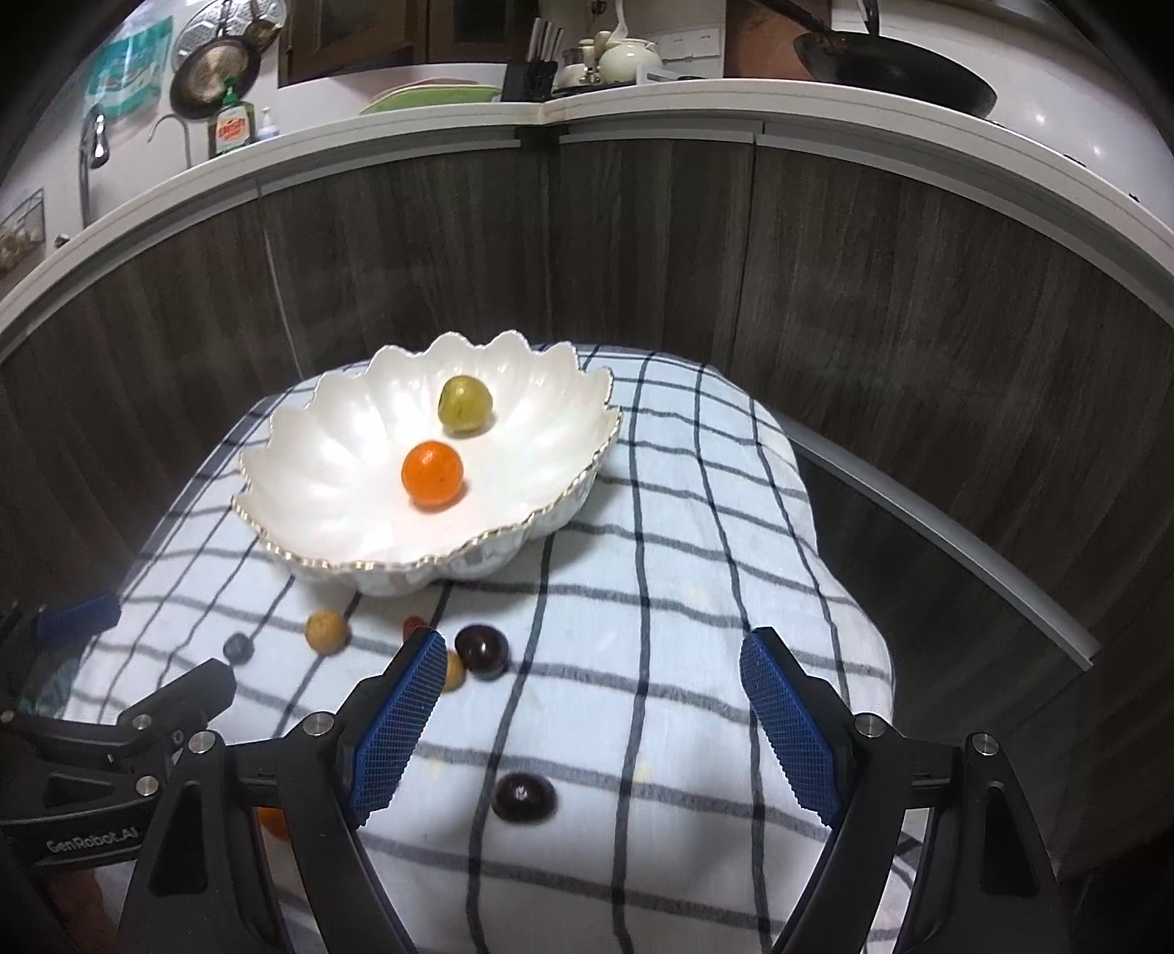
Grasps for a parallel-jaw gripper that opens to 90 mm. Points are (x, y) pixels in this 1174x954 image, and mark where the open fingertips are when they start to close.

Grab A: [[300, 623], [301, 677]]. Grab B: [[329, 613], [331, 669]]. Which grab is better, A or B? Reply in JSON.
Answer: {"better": "B", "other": "slips"}

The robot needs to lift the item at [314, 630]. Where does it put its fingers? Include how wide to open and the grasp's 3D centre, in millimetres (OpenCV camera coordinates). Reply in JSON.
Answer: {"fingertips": [[301, 651], [360, 622]], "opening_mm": 44, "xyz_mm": [-155, 77, 226]}

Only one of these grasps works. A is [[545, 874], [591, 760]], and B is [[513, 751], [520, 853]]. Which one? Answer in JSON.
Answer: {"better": "B", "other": "slips"}

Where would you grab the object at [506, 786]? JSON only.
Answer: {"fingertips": [[525, 757], [525, 846]]}

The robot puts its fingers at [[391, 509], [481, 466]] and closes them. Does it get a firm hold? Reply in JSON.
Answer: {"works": true}

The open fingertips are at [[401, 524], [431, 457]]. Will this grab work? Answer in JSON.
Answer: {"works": true}

